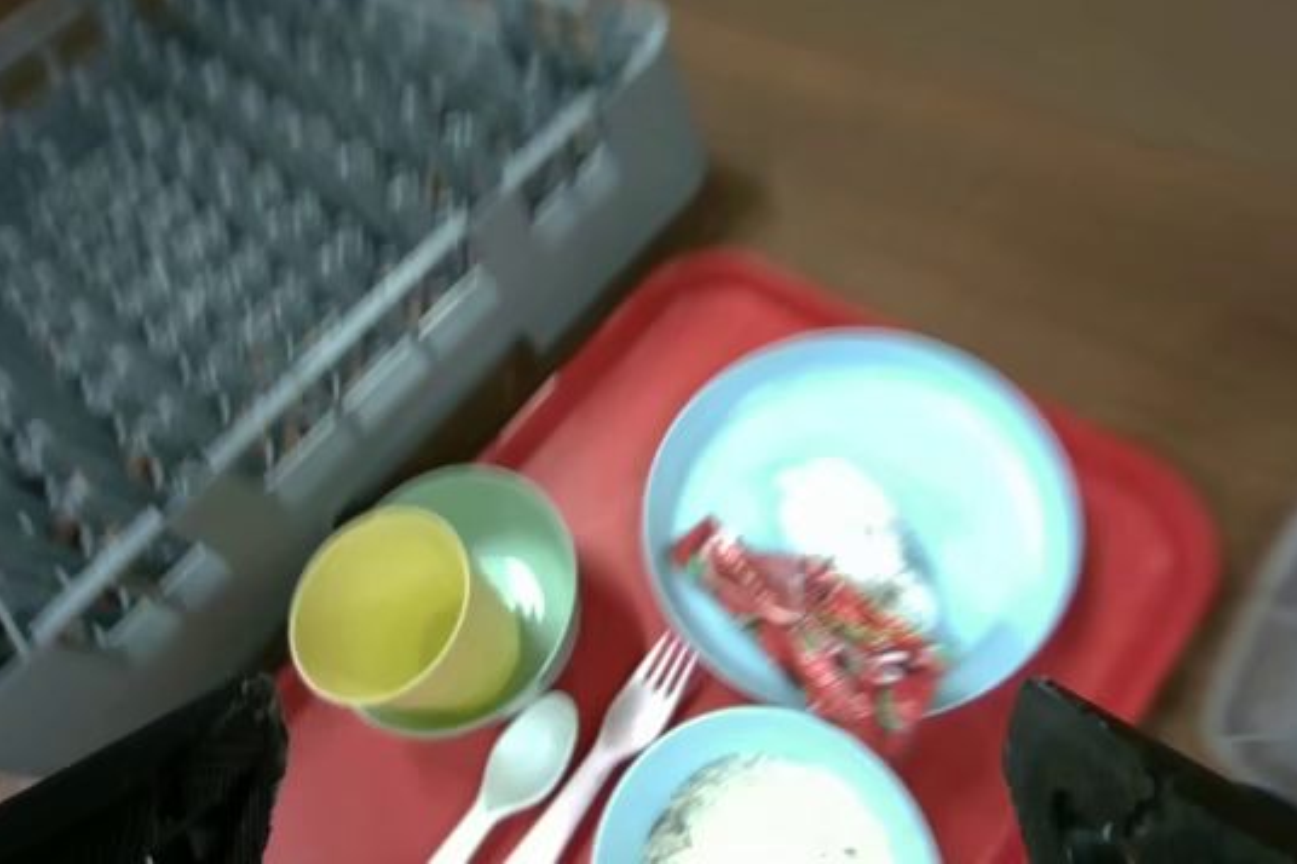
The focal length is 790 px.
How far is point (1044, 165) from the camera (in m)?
0.440
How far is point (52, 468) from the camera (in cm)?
47.3
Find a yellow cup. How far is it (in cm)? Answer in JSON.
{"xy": [400, 618], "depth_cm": 34.1}
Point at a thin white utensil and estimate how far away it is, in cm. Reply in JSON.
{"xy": [535, 746], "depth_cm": 33.8}
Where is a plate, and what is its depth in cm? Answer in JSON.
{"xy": [879, 400], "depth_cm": 38.7}
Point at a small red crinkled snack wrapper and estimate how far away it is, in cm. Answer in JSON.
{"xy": [852, 654], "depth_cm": 29.9}
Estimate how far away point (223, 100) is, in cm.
58.9
